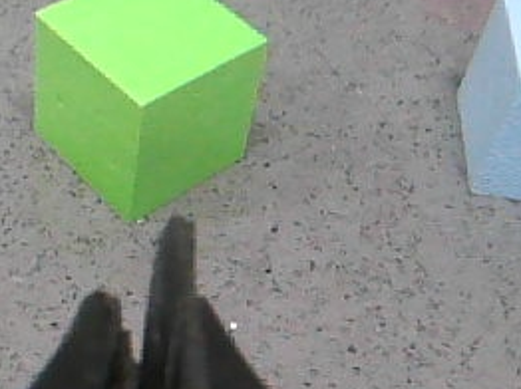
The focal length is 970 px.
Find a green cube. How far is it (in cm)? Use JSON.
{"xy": [148, 70], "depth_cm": 32.7}
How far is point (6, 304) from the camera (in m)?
0.33
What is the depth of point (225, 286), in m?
0.34
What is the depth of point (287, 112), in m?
0.41
